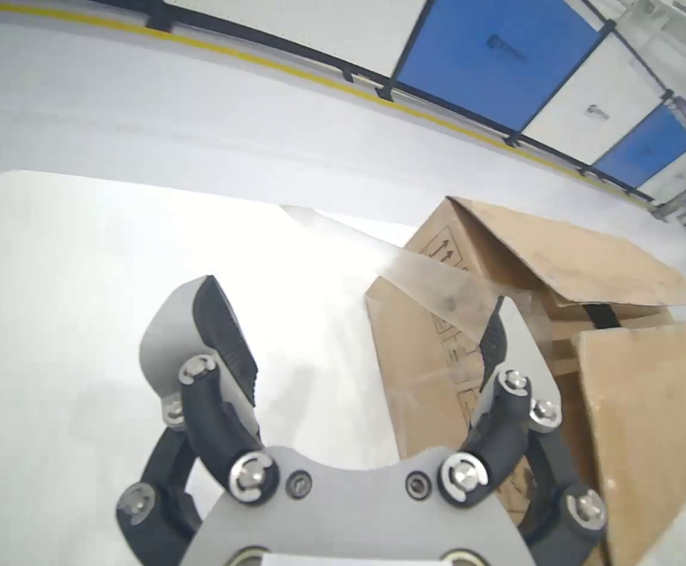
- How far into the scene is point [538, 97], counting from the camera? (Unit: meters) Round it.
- 2.37 meters
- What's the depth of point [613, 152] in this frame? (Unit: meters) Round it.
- 2.99 meters
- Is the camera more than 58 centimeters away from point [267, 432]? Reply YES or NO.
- NO
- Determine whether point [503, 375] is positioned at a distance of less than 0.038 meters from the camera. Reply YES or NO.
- NO
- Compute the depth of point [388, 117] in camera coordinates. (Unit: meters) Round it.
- 2.01 meters
